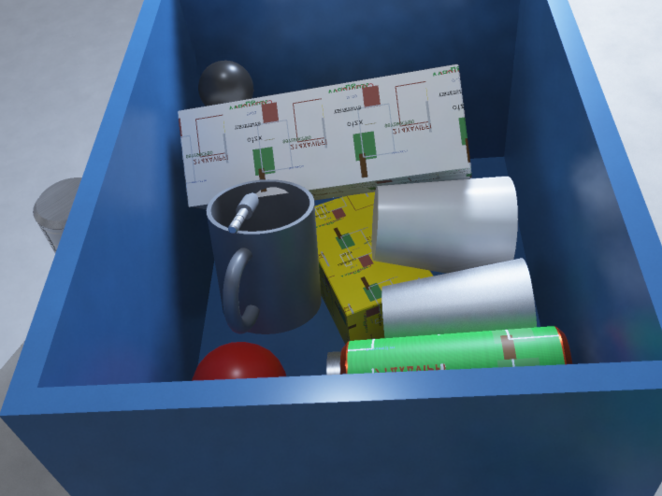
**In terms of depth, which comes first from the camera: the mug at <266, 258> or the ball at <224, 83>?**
the mug

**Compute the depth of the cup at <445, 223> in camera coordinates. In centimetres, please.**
roughly 51.5 cm

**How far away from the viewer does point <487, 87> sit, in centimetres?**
roughly 65.1 cm

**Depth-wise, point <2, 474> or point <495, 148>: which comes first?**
point <2, 474>

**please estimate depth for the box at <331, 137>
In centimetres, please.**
roughly 51.8 cm

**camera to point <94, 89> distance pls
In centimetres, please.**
roughly 225.9 cm

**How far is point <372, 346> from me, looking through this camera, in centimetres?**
roughly 44.0 cm

